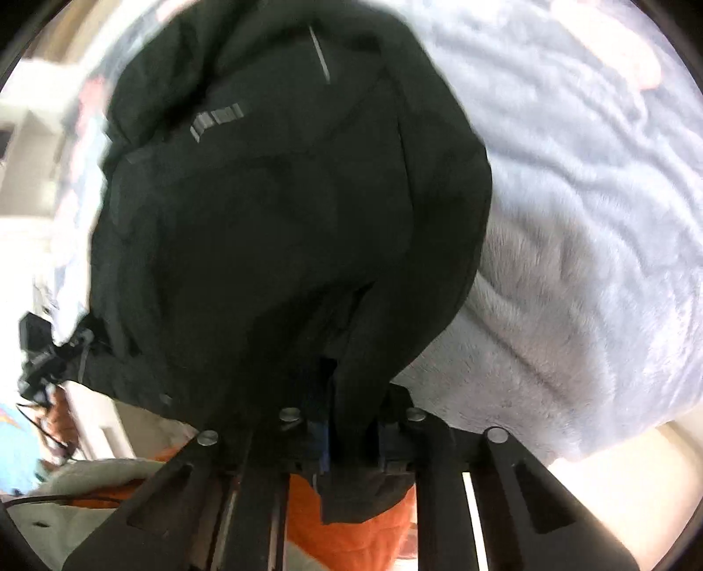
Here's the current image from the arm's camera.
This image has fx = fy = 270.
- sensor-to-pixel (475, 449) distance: 67 millimeters.
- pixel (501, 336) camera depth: 136 millimeters.
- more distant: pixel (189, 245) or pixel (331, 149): Pixel (189, 245).
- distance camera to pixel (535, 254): 129 millimeters.
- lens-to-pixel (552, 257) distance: 126 millimeters.
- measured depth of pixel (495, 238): 132 millimeters.
